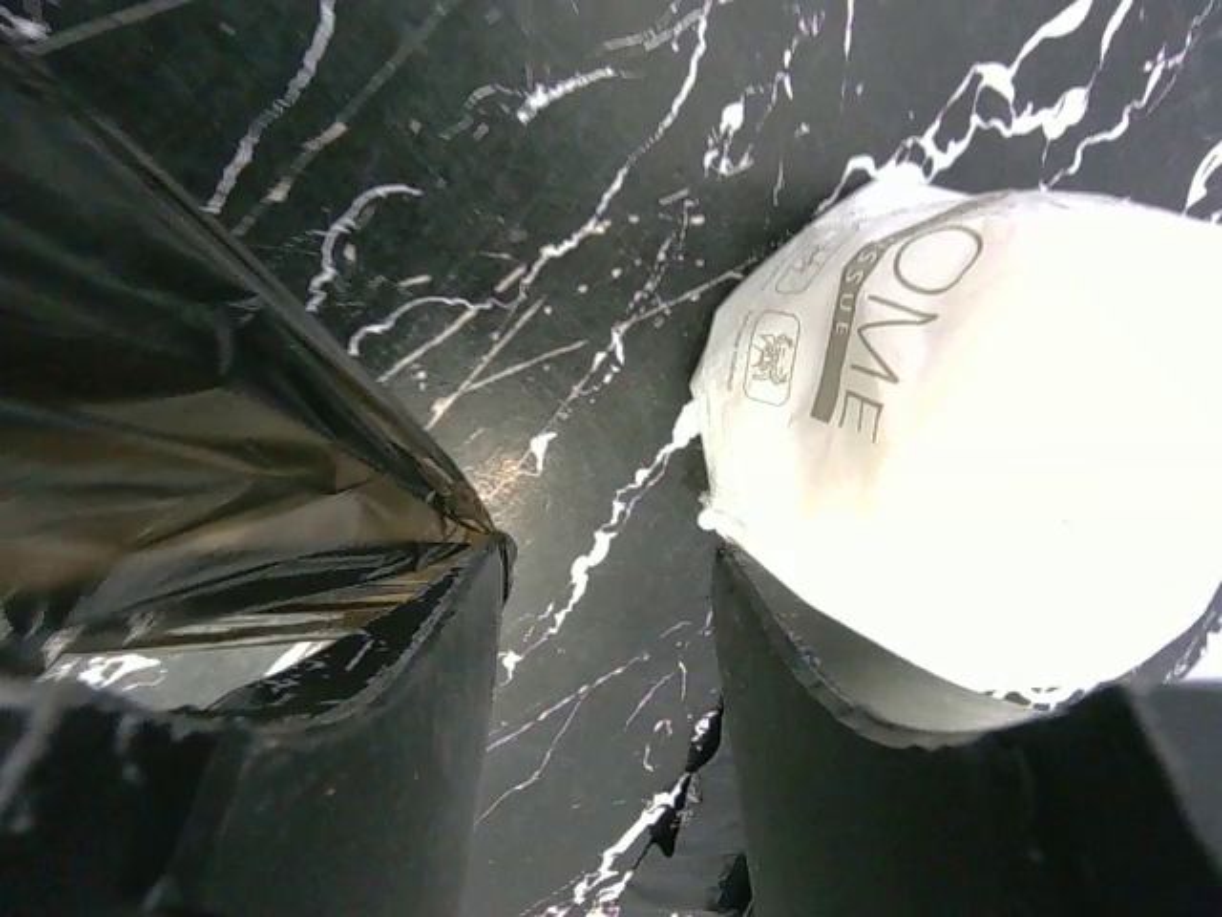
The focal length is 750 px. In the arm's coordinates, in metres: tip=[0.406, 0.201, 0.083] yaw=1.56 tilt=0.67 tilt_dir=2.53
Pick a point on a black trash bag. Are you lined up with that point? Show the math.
Black trash bag: at (214, 486)
Spot straight below the gripper: (508, 458)
Error right in the image ~ -0.074 m
Error up in the image ~ 0.005 m (measured in the arm's xy plane; from this camera angle, the point appears below the landing spot)
Image right, in the arm's axes = (cos(yaw), sin(yaw)) = (cos(1.56), sin(1.56)) = (0.011, 1.000)
Image up, in the arm's axes = (-sin(yaw), cos(yaw)) = (-1.000, 0.011)
Move = error right * image right + error up * image up = -0.074 * (0.011, 1.000) + 0.005 * (-1.000, 0.011) = (-0.006, -0.074) m
Goal = tip + move = (0.406, 0.201) + (-0.006, -0.074) = (0.400, 0.127) m
Length of the move = sqrt((-0.006)**2 + (-0.074)**2) = 0.074 m
Lined up (within 0.02 m)? 0.074 >= 0.02, so no
